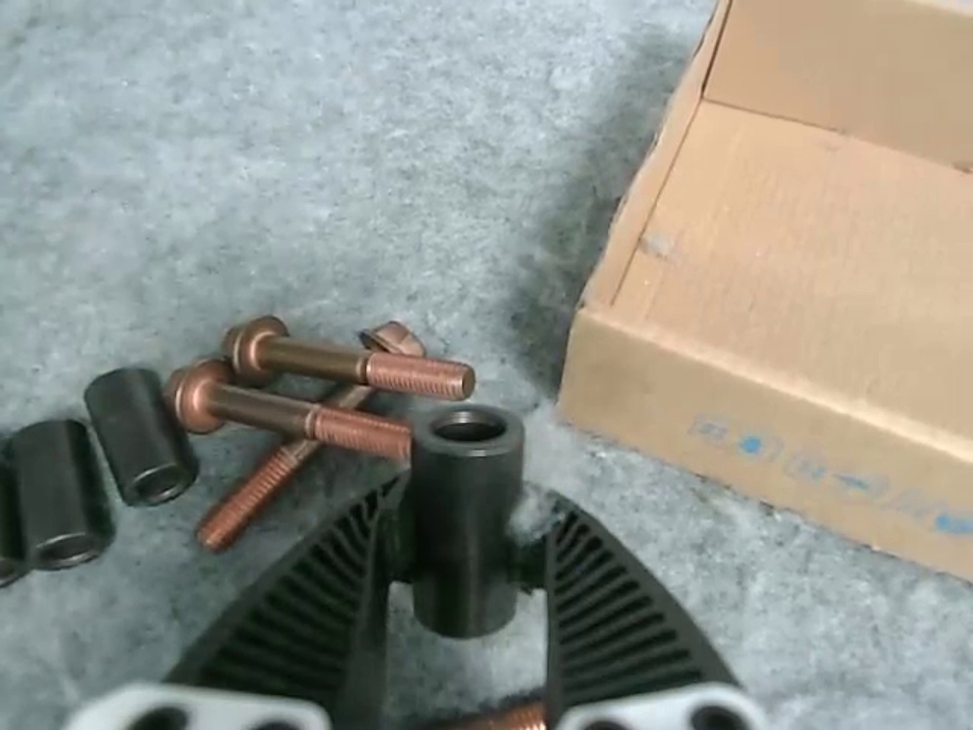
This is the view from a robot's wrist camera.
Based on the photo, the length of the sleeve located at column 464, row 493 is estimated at 4.1cm.
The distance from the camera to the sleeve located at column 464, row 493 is 11.2cm.
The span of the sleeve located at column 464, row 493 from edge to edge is 1.9cm.
